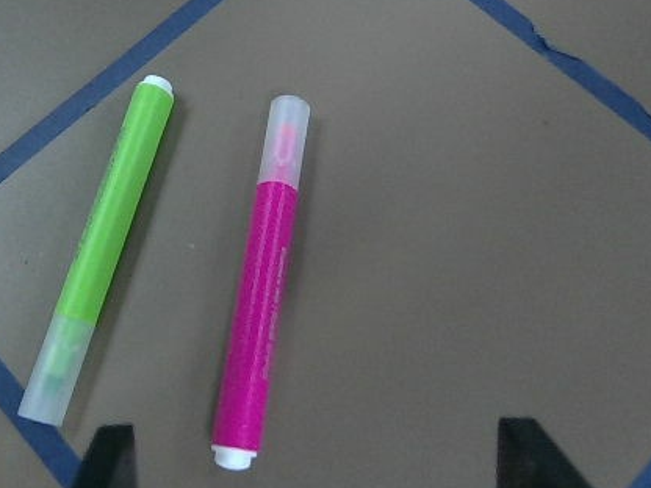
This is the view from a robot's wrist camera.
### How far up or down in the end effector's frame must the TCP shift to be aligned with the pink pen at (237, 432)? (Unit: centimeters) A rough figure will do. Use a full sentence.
The TCP, moving up or down in the gripper frame to center on the pink pen at (237, 432), needs to go 3 cm down.

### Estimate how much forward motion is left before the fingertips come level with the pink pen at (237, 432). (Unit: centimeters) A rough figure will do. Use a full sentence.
To be level with the pink pen at (237, 432), the gripper must still advance 7 cm.

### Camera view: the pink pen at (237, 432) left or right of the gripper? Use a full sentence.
Compared with the jaws, the pink pen at (237, 432) is off to the left.

